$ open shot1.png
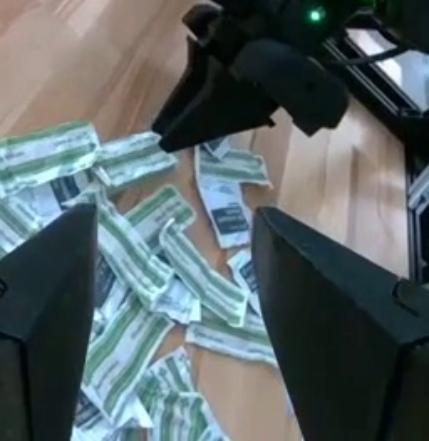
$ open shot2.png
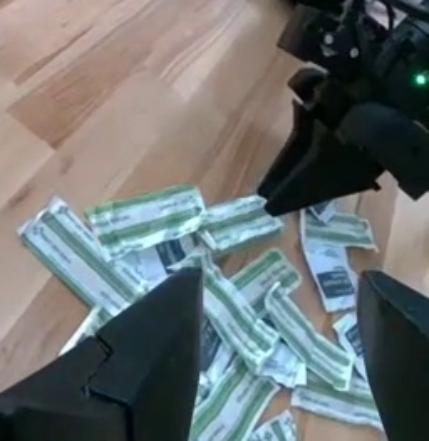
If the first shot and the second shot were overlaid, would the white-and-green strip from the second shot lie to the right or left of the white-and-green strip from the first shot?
right
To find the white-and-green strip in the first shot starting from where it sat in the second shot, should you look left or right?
left
